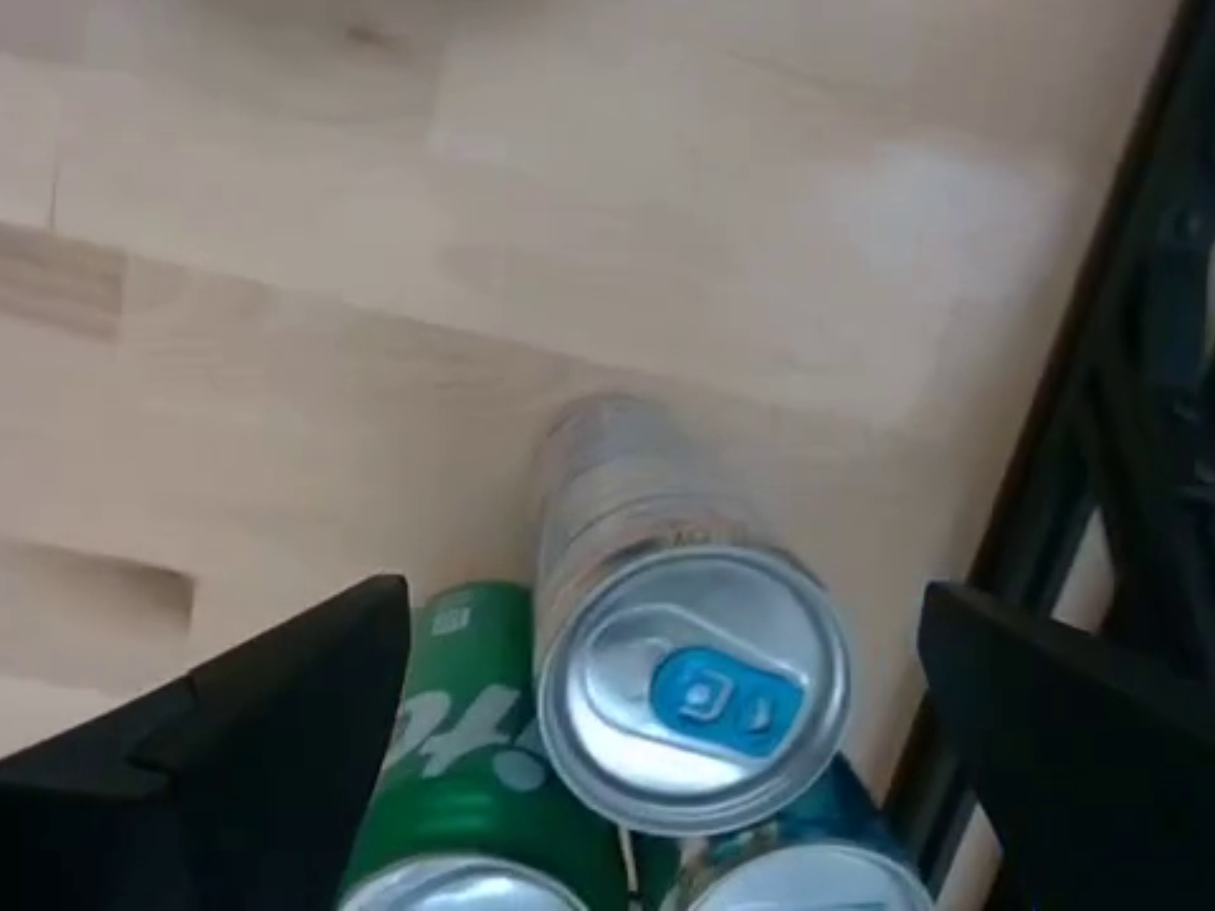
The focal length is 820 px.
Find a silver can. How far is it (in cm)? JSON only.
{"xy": [692, 636], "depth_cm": 13.4}
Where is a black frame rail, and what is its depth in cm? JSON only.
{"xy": [1163, 416], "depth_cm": 23.4}
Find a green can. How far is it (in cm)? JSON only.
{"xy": [482, 838], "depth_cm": 15.4}
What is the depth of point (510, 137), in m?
0.23
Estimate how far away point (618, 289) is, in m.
0.24
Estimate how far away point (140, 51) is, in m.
0.22
